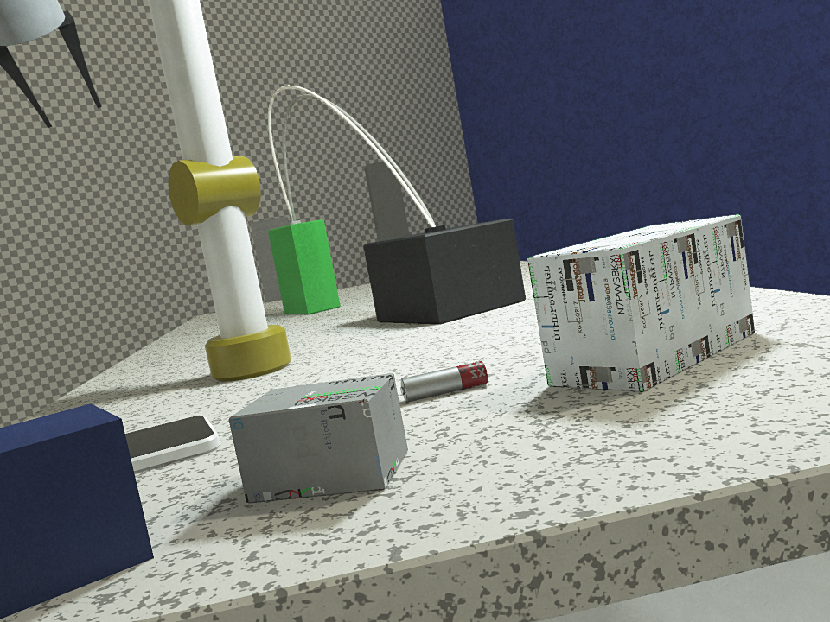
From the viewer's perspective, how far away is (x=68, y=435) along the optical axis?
0.25 meters

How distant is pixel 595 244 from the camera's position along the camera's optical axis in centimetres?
40.3

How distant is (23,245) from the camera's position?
3.45 m

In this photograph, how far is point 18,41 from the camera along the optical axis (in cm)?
72.1

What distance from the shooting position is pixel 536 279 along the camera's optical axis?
0.40m

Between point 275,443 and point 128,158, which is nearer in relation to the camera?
point 275,443

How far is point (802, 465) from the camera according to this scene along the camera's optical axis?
0.25 metres

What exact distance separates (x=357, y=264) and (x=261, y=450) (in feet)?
13.89

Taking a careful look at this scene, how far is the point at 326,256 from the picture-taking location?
106.3cm

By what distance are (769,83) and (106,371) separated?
3333 millimetres

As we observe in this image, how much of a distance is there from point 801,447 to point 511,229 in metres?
0.52

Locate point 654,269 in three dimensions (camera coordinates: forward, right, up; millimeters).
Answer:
(374, 121, 21)

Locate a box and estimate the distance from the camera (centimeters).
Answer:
(641,303), 36.5 centimeters

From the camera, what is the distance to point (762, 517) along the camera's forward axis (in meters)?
0.24

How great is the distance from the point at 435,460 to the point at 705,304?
0.19 m

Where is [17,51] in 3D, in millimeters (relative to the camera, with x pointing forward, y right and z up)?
(3443, -1855, 1213)

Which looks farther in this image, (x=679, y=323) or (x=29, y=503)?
(x=679, y=323)

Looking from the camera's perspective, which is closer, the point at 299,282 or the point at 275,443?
the point at 275,443
